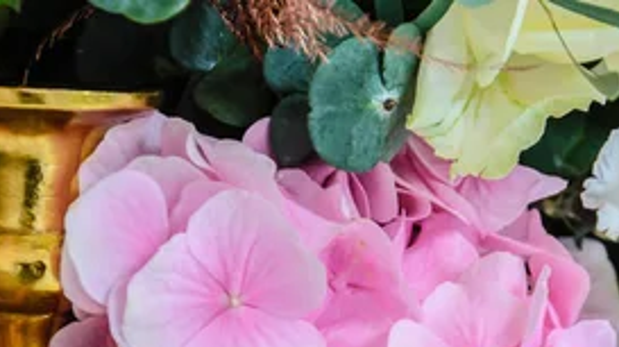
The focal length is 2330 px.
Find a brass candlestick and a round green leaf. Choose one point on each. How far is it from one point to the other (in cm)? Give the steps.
Brass candlestick: at (23, 280), depth: about 47.3 cm
Round green leaf: at (363, 100), depth: about 48.4 cm
Gap in the image plane: about 7.8 cm
Depth gap = 48.4 - 47.3 = 1.1 cm
Distance = sqrt(gap in the image plane^2 + depth gap^2) = sqrt(7.8^2 + 1.1^2) = 7.9 cm
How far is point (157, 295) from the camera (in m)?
0.47
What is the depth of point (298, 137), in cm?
49.1
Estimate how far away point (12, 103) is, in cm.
46.1
